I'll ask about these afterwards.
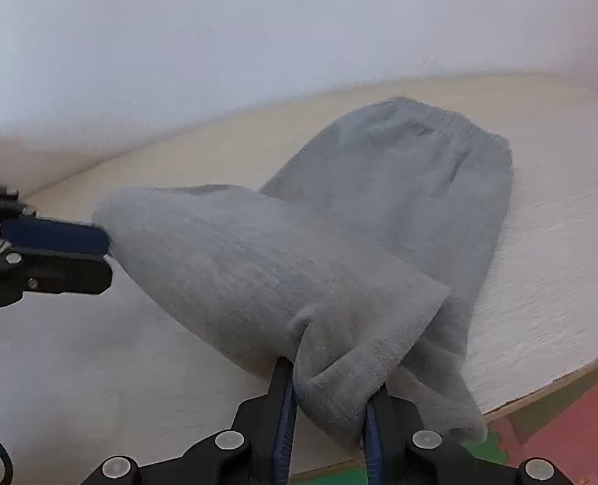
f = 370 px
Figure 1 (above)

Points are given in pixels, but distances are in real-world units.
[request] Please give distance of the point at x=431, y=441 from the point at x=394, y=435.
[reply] roughly 9mm
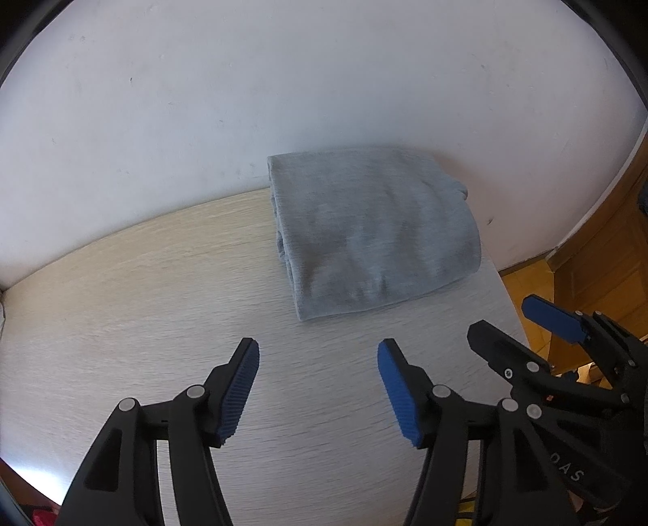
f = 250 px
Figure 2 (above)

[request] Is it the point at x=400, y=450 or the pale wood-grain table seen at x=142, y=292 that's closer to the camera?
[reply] The point at x=400, y=450 is closer to the camera.
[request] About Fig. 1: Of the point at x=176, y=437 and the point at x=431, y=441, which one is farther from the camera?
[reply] The point at x=176, y=437 is more distant.
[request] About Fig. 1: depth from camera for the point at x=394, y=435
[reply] It's 73mm away.
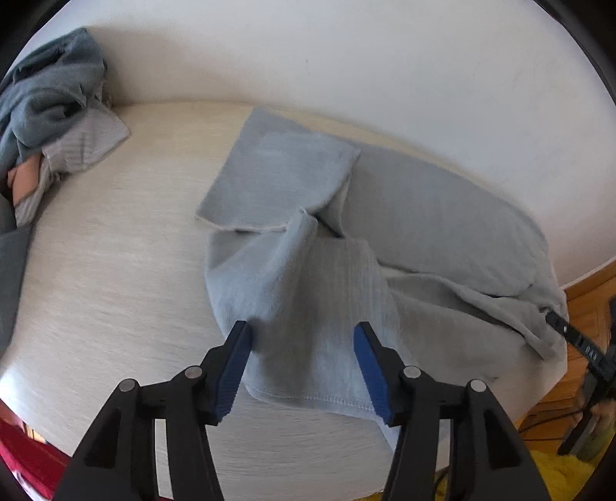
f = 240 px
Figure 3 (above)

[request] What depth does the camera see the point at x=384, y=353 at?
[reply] It's about 89mm away.
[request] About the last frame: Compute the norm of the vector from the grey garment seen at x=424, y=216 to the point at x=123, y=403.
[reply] Roughly 282mm in a straight line.
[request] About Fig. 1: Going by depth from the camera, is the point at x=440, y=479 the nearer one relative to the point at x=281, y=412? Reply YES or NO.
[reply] YES
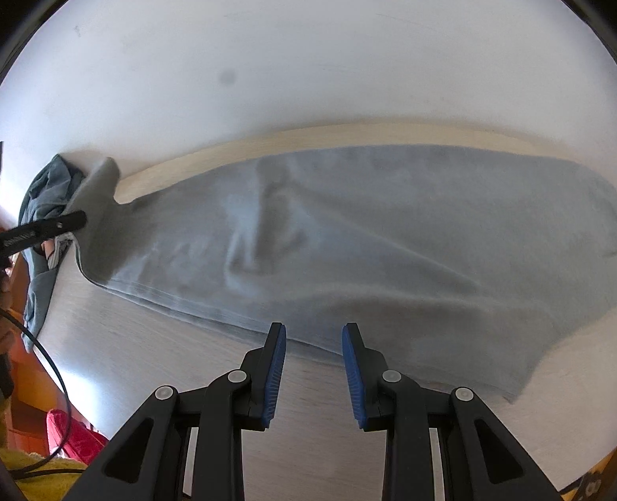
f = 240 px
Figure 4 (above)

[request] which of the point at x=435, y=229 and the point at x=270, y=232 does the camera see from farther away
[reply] It's the point at x=270, y=232.
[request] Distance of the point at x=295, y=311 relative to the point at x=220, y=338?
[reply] About 54mm apart.
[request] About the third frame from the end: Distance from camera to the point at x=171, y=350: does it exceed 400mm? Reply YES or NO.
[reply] NO
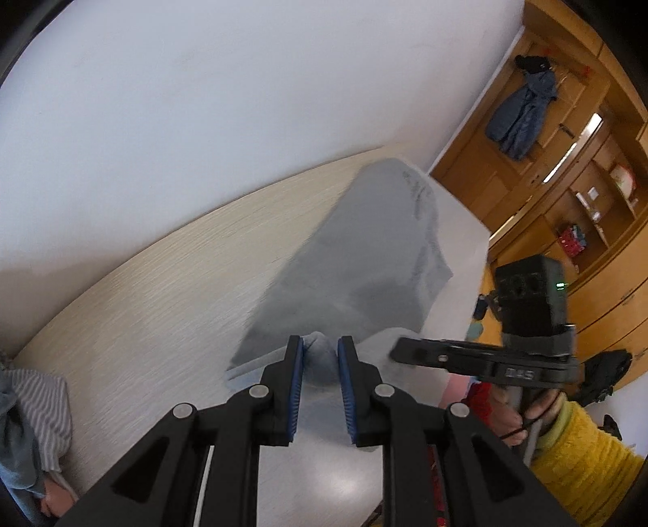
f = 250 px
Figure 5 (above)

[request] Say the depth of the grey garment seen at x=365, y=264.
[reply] Close to 347mm.
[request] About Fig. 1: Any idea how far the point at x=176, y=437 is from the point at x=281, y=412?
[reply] About 105mm, straight-line.
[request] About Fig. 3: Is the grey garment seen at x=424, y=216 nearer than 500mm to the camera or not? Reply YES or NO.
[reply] YES
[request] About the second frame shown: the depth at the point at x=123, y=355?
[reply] Estimated at 195mm.
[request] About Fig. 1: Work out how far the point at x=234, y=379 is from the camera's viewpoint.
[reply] Roughly 173mm.
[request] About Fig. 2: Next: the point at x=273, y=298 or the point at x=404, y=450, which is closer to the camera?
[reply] Should be the point at x=404, y=450.
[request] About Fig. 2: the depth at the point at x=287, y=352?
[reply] I'd say 205mm.
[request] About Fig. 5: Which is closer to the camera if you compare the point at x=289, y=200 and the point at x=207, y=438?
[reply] Closer: the point at x=207, y=438
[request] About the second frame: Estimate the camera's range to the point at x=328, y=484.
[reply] 149mm, roughly.
